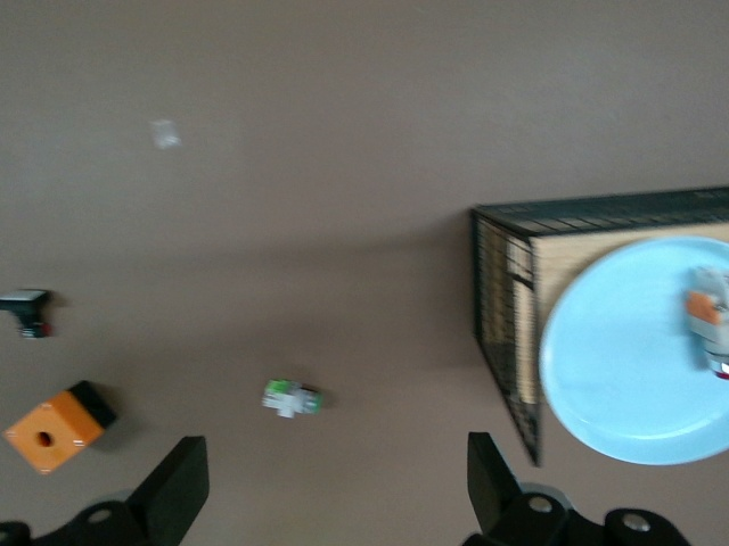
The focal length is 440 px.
Teleop here, how wide is the green cap at x=293, y=398 so I can set the jaws? I need it in millimetres. Digits only.
44
How long is the green cap at x=293, y=398 in actual size? I need it in millimetres. Digits only.
72
Do you think the green cap at x=293, y=398 or the plate at x=627, y=364 is closer to the camera?
plate
Depth of the red button at x=47, y=330 from the viewer? I need it in millimetres. Digits only.
572
